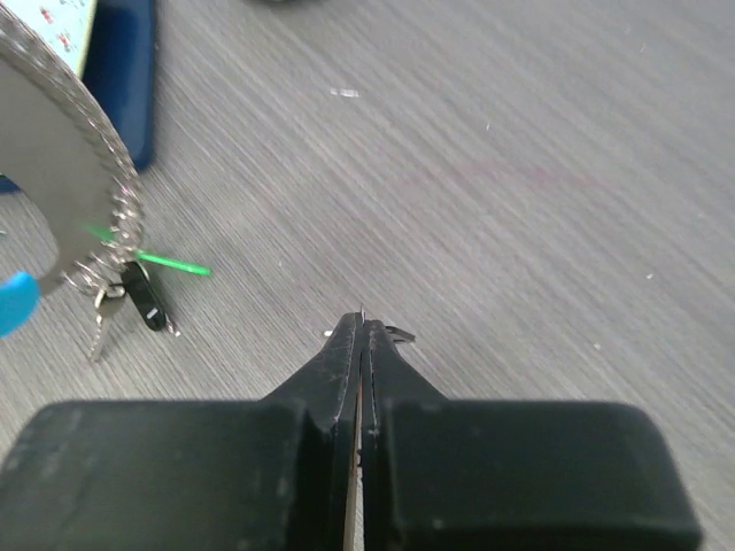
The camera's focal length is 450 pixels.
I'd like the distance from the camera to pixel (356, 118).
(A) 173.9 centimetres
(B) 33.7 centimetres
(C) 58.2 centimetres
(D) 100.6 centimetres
B
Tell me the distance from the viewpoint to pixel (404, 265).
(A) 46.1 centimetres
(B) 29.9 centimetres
B
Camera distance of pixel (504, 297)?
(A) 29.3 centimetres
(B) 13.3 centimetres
A
